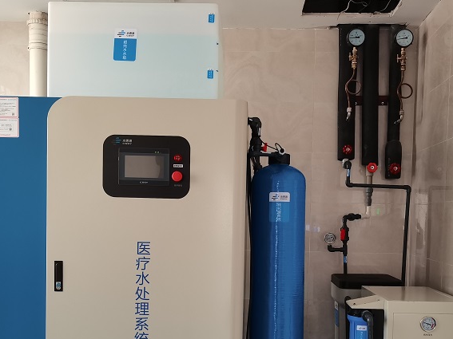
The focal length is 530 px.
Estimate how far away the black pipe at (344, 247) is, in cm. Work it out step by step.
Edge pixels: (358, 213), (343, 273)
True size ≈ 36.0 cm
Size in pixels = √((358 - 343)² + (273 - 213)²) = 62 px
Depth = focal length · true size / size in pixels = 530 · 36.0 / 62 = 307.7 cm
